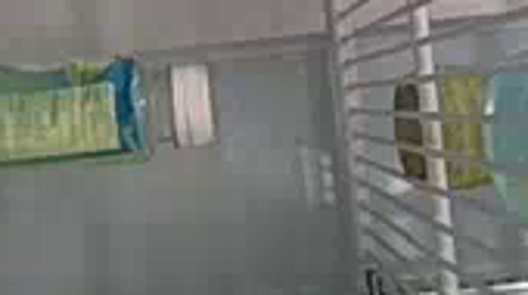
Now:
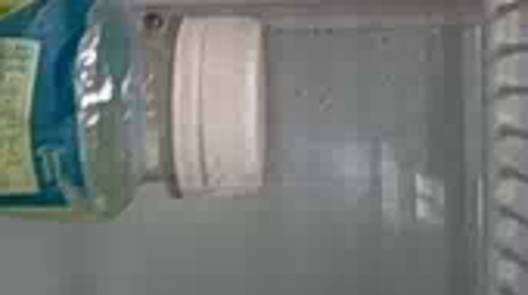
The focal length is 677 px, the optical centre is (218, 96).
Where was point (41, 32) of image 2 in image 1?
[113, 79]
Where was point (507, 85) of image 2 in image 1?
[352, 83]
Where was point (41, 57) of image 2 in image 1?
[115, 89]
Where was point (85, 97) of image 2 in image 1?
[136, 104]
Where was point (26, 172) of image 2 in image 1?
[115, 139]
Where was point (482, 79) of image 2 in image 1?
[337, 81]
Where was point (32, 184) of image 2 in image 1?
[117, 144]
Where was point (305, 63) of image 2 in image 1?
[232, 80]
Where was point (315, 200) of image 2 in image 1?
[245, 164]
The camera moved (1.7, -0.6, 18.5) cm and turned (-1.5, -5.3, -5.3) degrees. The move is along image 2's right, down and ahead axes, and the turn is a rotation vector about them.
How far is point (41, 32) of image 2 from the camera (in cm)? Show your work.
Match in image 1: (113, 79)
Lens distortion: small
With the camera's turn undone = (113, 79) rotated by (1.5, 5.3, 5.3) degrees = (179, 55)
Disparity in x = 179 - 41 = 138 px
Pixels from centre = 179 - 218 = -39 px
Depth = (focal length * move right - pixels from centre * move ahead) / disparity = (677 * 1.7 - (-39) * 18.5) / 138 = (1150.9 - (-721.5)) / 138 = 1872.4 / 138 = 13.6 cm
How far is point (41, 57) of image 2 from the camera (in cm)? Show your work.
Match in image 1: (115, 89)
Lens distortion: small
With the camera's turn undone = (115, 89) rotated by (1.5, 5.3, 5.3) degrees = (180, 65)
Disparity in x = 180 - 41 = 139 px
Pixels from centre = 180 - 218 = -38 px
Depth = (focal length * move right - pixels from centre * move ahead) / disparity = (677 * 1.7 - (-38) * 18.5) / 139 = (1150.9 - (-703)) / 139 = 1853.9 / 139 = 13.3 cm
